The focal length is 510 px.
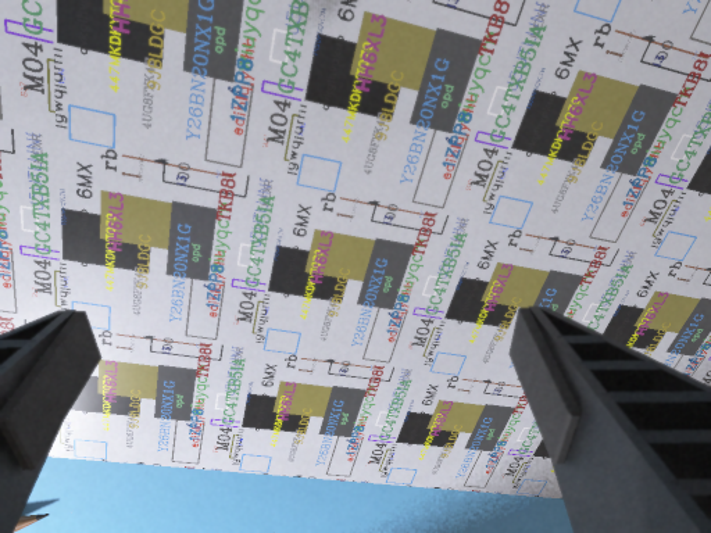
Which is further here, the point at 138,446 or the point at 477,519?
the point at 477,519

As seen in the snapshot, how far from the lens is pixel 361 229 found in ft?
0.516

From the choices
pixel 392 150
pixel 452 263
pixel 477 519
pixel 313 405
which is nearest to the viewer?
pixel 392 150

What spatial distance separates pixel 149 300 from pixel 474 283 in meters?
0.106

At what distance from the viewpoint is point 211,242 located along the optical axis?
15.4 cm

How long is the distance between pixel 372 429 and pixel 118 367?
96mm

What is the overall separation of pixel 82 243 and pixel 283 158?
0.215 feet

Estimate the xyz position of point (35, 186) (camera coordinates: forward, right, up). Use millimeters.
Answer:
(141, -89, 22)

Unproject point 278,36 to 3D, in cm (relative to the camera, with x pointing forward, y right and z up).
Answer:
(12.9, -2.0, 5.8)

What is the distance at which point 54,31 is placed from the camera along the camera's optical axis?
123 millimetres

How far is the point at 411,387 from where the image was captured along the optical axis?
0.191 metres

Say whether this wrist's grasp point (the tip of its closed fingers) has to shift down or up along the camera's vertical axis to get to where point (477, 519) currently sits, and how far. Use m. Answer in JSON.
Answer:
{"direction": "down", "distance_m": 0.103}

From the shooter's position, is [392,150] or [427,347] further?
[427,347]

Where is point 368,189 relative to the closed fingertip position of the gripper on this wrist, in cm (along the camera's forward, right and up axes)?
(3.9, 1.5, 3.8)

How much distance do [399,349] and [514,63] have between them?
0.326ft

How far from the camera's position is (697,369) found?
201 millimetres

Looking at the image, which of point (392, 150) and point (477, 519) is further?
point (477, 519)

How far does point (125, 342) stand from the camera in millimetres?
169

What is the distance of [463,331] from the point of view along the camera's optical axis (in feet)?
0.592

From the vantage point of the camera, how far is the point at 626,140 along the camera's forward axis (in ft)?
0.497

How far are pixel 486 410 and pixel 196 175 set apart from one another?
0.458 ft

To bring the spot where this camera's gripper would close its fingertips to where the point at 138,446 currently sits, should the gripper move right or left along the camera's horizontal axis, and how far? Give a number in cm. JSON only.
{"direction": "left", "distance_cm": 7.1}

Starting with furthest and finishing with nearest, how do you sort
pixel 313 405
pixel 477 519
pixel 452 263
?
pixel 477 519 > pixel 313 405 > pixel 452 263

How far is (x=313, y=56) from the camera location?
0.132m

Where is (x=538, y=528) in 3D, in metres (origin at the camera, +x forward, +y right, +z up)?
(0.243, 0.088, -0.125)

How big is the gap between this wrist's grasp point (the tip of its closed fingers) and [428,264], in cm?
6.6

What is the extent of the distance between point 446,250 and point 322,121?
0.187 ft
